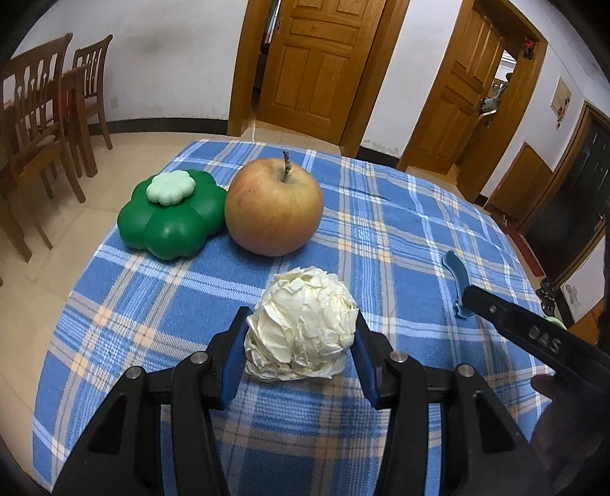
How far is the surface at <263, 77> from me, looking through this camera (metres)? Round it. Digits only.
1.56
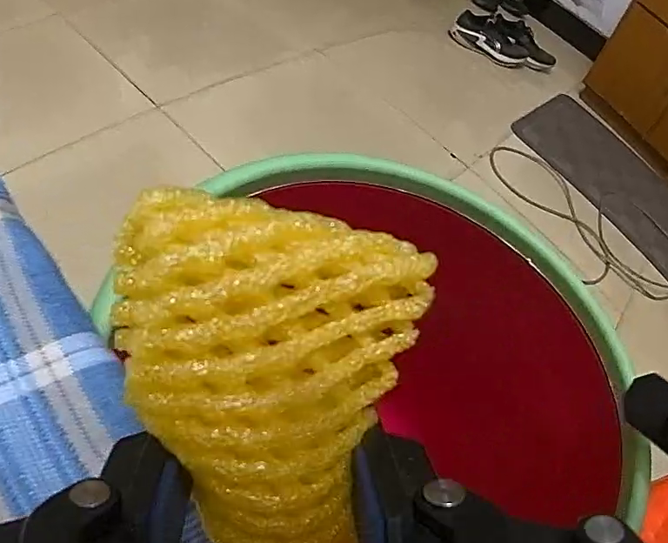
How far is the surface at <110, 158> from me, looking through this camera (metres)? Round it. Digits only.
0.92
